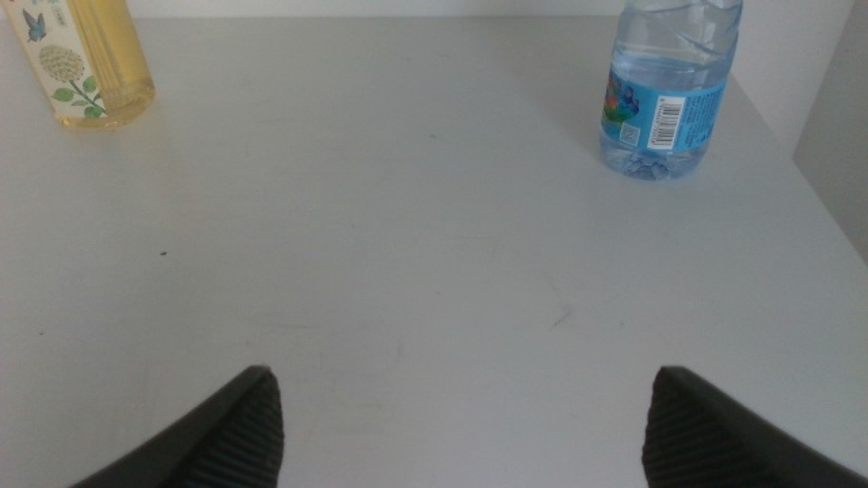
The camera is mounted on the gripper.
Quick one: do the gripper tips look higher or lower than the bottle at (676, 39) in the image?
lower
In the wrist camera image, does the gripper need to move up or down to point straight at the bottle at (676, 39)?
up
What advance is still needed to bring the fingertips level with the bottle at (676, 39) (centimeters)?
approx. 23.4 cm
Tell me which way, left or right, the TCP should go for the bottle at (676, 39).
right
